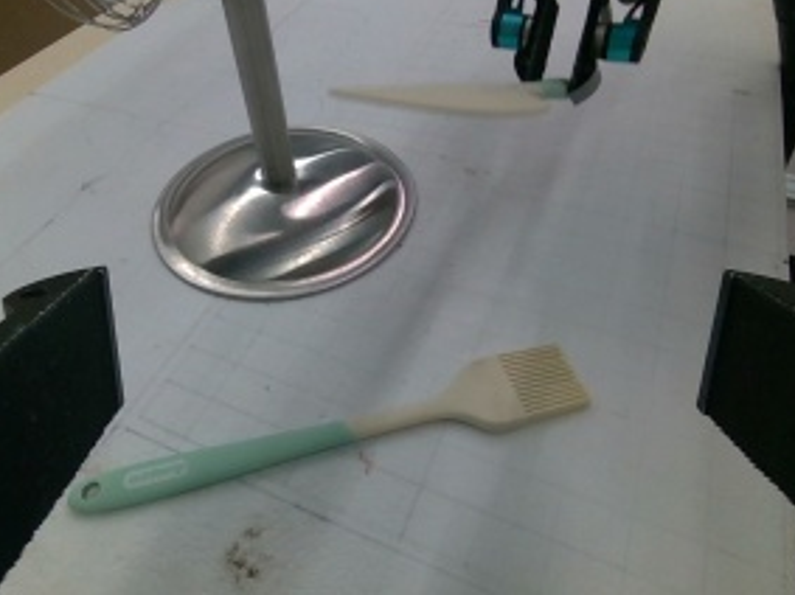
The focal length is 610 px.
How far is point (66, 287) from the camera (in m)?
0.085
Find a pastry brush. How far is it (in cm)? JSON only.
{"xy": [344, 433], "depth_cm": 23.8}
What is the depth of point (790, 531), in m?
0.204
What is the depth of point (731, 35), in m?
0.448
